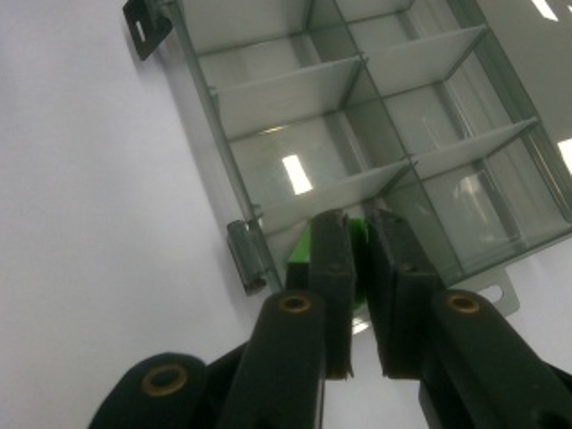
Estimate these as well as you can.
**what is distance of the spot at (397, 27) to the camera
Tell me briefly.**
0.210 metres, roughly.

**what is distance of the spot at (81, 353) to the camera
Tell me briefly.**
0.157 metres, roughly.

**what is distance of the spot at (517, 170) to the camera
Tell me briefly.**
0.194 metres, roughly.

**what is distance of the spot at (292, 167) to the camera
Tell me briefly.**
0.184 metres, roughly.

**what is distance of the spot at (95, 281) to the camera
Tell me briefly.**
0.164 metres, roughly.

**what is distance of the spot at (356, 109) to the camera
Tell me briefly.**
0.177 metres, roughly.

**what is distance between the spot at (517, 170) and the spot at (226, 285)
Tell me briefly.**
Around 0.158 metres.

